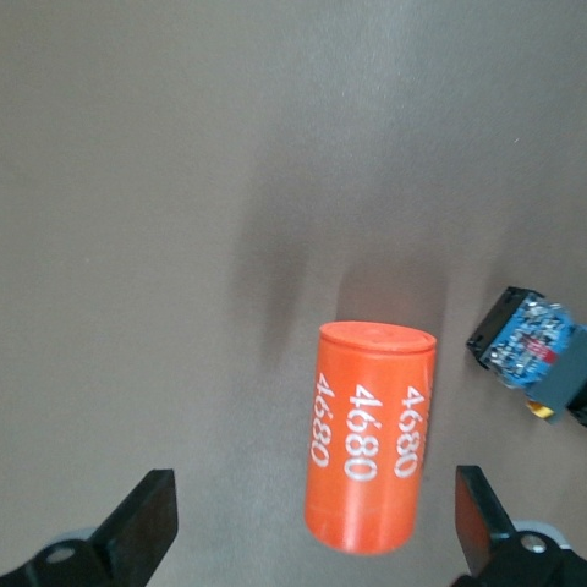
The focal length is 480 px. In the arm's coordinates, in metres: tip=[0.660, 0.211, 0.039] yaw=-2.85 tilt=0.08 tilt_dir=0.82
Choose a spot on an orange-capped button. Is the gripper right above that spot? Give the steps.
Orange-capped button: at (579, 380)
Where the gripper would land: (322, 467)
Error right in the picture ≈ 0.097 m
Error up in the picture ≈ 0.026 m
Picture right, in the arm's axes = (cos(yaw), sin(yaw)) = (cos(-2.85), sin(-2.85)) = (-0.958, -0.287)
Picture up, in the arm's axes = (-sin(yaw), cos(yaw)) = (0.287, -0.958)
Move = error right × picture right + error up × picture up = 0.097 × (-0.958, -0.287) + 0.026 × (0.287, -0.958) = (-0.085, -0.053) m
Target = tip + move = (0.660, 0.211) + (-0.085, -0.053) = (0.575, 0.158) m
Distance to move = √((-0.085)² + (-0.053)²) = 0.100 m
Lined up (within 0.02 m)? 0.100 ≥ 0.02, so no
